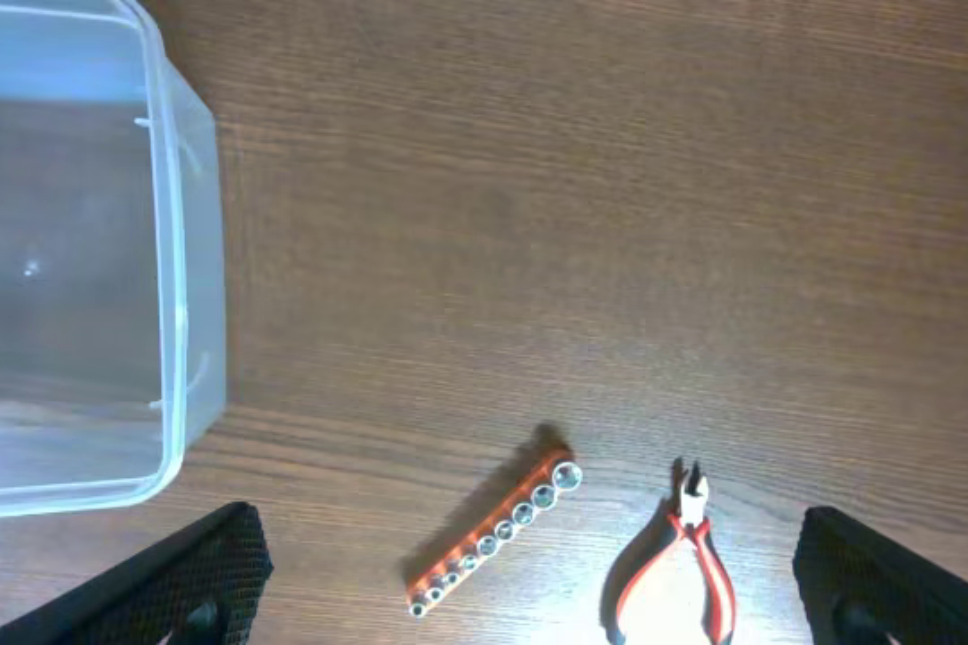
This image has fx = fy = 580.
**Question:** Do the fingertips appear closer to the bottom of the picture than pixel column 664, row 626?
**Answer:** no

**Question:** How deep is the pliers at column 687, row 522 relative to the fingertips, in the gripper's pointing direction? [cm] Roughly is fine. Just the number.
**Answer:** 18

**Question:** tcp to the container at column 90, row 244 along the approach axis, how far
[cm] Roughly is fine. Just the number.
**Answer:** 21

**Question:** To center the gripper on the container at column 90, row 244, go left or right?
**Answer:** left

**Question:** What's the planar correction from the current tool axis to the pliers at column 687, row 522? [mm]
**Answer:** right: 92 and down: 172

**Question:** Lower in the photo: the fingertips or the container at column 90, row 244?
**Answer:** the fingertips

